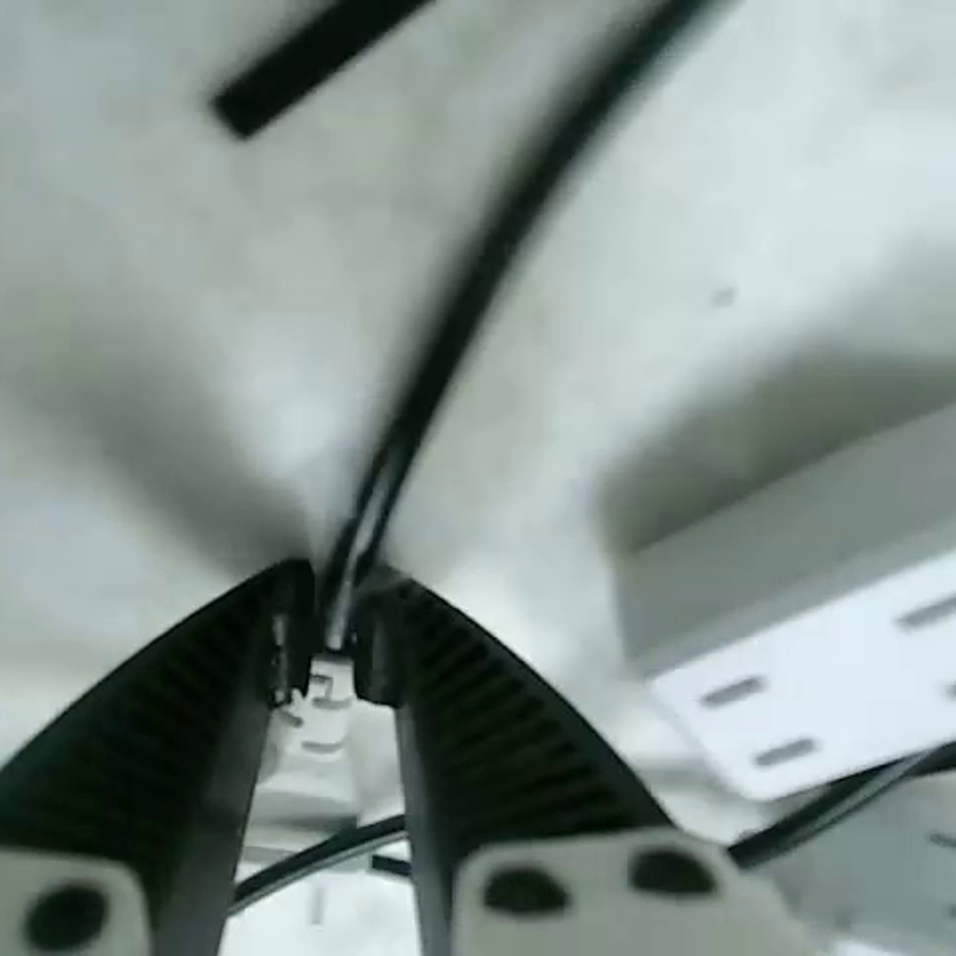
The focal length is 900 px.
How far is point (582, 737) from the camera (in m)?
0.09
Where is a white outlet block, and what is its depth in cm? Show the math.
Location: (835, 640)
Opposite edges: (793, 472), (889, 759)
Span in pixels = √((889 − 793)² + (759 − 472)²) = 303 px
Physical span ≈ 3.6 cm
Depth = focal length × physical span ÷ span in pixels = 900 × 3.6 ÷ 303 = 10.7 cm
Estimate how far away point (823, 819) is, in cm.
12.2
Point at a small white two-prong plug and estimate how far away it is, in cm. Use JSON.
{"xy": [311, 719], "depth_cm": 12.9}
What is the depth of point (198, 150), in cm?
9.2
